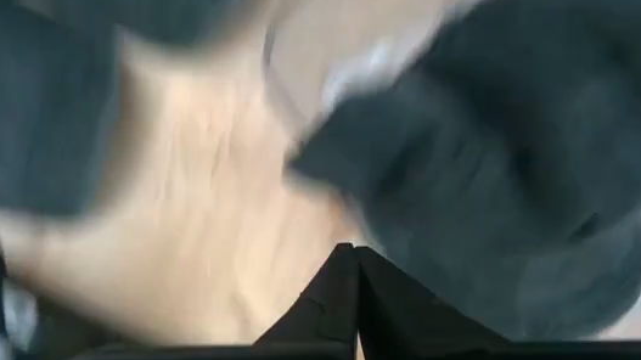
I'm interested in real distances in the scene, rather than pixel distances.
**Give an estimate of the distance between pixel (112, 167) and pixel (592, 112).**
12.0 inches

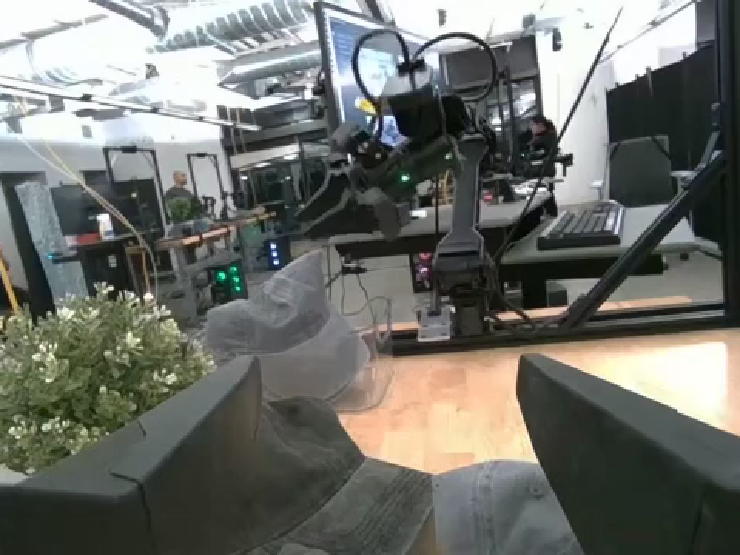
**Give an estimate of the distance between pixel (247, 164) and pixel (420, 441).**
187.5 inches

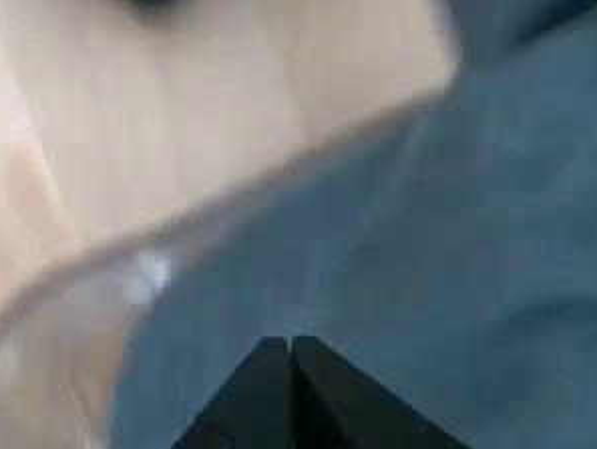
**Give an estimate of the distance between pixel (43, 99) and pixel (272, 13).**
3.7 inches

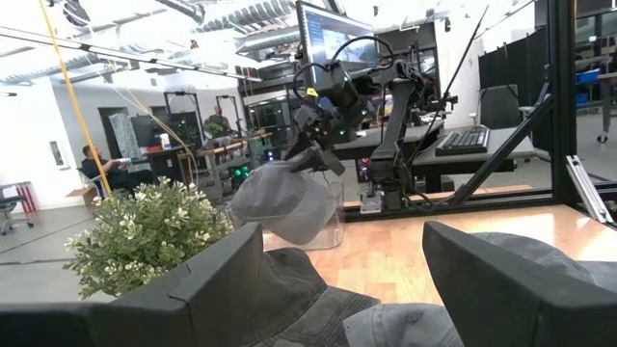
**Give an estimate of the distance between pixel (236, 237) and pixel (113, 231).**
13.3 inches

